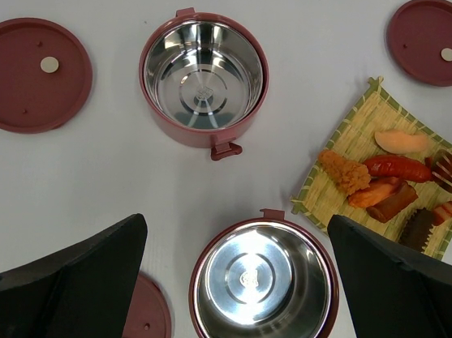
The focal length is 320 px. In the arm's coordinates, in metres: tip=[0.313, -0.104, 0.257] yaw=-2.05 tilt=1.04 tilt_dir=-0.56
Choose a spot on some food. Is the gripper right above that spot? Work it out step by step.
Food: at (350, 174)
Going straight down, the gripper lands at: (213, 233)
Error right in the picture: about 0.161 m
Error up in the picture: about 0.071 m
Picture right, in the arm's axes = (cos(yaw), sin(yaw)) = (cos(-2.05), sin(-2.05)) = (-0.461, -0.887)
Picture up, in the arm's axes = (-sin(yaw), cos(yaw)) = (0.887, -0.461)
Move = error right * picture right + error up * picture up = 0.161 * (-0.461, -0.887) + 0.071 * (0.887, -0.461) = (-0.011, -0.176) m
Target = tip + move = (0.313, -0.104) + (-0.011, -0.176) = (0.302, -0.280) m
Distance to move = sqrt((-0.011)^2 + (-0.176)^2) = 0.176 m
Lined up (within 0.02 m)? 0.176 >= 0.02, so no
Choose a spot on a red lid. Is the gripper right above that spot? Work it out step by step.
Red lid: at (37, 74)
Going straight down, the gripper lands at: (213, 233)
Error right in the picture: about -0.220 m
Error up in the picture: about 0.189 m
Picture right, in the arm's axes = (cos(yaw), sin(yaw)) = (cos(-2.05), sin(-2.05)) = (-0.461, -0.887)
Picture up, in the arm's axes = (-sin(yaw), cos(yaw)) = (0.887, -0.461)
Move = error right * picture right + error up * picture up = -0.220 * (-0.461, -0.887) + 0.189 * (0.887, -0.461) = (0.269, 0.108) m
Target = tip + move = (0.313, -0.104) + (0.269, 0.108) = (0.582, 0.004) m
Distance to move = sqrt(0.269^2 + 0.108^2) = 0.290 m
Lined up (within 0.02 m)? 0.290 >= 0.02, so no
